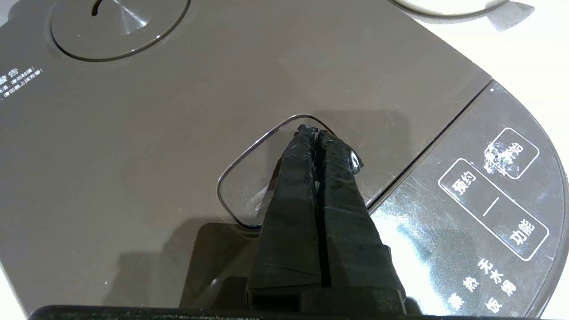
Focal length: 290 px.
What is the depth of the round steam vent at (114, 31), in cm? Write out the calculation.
Actual span ≈ 7.1 cm
Opposite edges: (50, 31), (171, 31)
Apparent span = 171 - 50 = 121 px
Distance = focal length · actual span / apparent span = 290 · 7.1 / 121 = 17.0 cm
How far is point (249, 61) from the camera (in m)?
0.163
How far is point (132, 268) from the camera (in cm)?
12.8
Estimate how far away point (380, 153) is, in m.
0.141
